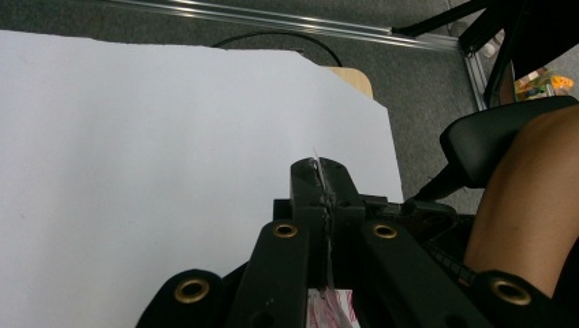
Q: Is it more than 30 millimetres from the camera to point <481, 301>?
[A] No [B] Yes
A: B
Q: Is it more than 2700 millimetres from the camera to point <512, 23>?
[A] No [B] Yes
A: A
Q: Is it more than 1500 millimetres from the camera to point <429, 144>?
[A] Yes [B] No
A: B
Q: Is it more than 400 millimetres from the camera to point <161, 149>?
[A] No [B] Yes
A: A
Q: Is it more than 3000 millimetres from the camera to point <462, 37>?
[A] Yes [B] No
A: B
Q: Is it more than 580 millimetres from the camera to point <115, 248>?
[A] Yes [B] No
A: B
